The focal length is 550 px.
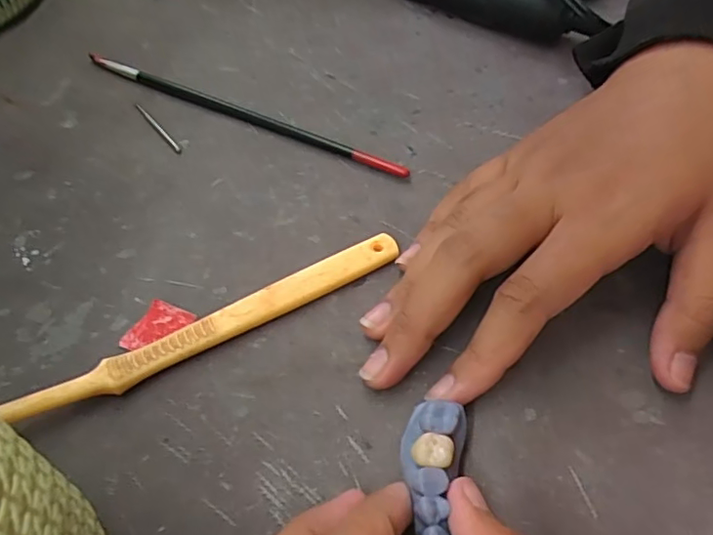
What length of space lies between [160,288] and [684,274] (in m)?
0.178

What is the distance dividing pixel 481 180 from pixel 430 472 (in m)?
0.107

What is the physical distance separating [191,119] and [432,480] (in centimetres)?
18.8

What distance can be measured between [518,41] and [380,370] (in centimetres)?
20.5

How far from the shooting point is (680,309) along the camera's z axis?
6.90 inches

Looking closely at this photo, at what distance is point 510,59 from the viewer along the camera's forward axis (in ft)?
0.916

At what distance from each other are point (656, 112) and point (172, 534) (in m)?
0.201

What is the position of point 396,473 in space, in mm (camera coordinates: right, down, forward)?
(12, 61, 163)

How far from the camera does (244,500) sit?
0.159 meters

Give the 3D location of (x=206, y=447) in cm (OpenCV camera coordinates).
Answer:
(-4.6, 5.5, 16.7)

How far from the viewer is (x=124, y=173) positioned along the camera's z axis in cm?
23.1

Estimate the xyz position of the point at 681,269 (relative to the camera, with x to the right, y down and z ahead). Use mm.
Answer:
(106, 1, 179)

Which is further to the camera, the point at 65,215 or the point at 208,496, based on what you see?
the point at 65,215

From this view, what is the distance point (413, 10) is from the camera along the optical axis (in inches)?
11.97

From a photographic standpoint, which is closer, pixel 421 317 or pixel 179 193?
pixel 421 317

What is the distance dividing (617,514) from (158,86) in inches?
9.93

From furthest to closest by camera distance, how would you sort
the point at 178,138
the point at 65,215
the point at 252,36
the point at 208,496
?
the point at 252,36 → the point at 178,138 → the point at 65,215 → the point at 208,496

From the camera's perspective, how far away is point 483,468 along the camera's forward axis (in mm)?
165

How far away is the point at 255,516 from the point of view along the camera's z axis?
157mm

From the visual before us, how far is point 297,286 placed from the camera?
19.3 cm

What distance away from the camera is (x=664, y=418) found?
174 millimetres

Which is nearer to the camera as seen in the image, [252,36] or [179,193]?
[179,193]

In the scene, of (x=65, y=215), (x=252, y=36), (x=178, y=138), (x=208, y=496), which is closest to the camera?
(x=208, y=496)
